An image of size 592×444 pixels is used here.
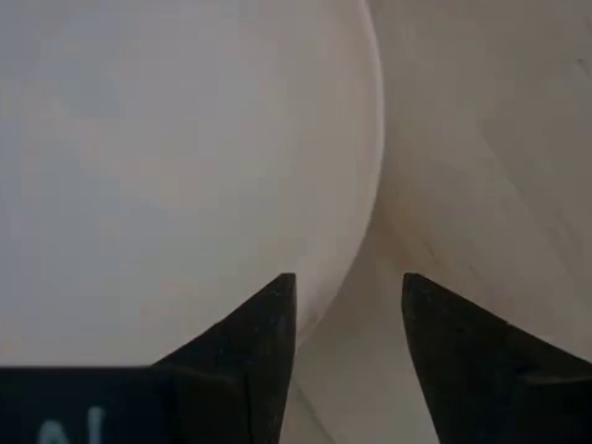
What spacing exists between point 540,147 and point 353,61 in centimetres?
6.8

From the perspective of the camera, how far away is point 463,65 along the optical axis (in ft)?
0.402

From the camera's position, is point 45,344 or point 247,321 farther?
point 45,344

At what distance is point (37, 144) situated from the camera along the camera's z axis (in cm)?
13.2

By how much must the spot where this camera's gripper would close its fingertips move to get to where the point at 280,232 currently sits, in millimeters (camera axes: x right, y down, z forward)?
(-21, -17, 17)

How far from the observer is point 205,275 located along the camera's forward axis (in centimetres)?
12.8

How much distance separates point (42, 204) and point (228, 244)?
62mm

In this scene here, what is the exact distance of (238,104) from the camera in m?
0.127

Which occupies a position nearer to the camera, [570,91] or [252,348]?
[252,348]

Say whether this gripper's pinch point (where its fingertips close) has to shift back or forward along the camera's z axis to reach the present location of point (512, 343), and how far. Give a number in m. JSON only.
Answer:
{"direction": "back", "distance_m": 0.043}

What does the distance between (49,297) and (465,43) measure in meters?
0.155

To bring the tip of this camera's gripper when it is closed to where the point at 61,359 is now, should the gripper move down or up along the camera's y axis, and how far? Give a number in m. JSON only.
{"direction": "down", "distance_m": 0.024}

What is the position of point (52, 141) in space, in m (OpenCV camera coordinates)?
(-0.078, -0.026, 0.132)

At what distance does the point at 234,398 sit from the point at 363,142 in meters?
0.090

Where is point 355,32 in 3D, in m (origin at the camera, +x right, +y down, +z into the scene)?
(0.018, -0.057, 0.120)

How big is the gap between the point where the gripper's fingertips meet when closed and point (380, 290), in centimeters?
2.2

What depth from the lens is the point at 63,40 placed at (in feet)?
0.429

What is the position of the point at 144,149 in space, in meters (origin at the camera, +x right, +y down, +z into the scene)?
(-0.048, -0.023, 0.130)

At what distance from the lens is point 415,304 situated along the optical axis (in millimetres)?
93

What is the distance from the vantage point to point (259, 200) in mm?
127

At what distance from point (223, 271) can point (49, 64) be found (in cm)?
8.6

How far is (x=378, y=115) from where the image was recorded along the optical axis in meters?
0.121

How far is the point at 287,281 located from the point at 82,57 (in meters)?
0.099

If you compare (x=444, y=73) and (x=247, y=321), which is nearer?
(x=247, y=321)

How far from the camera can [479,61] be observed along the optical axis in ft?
0.402
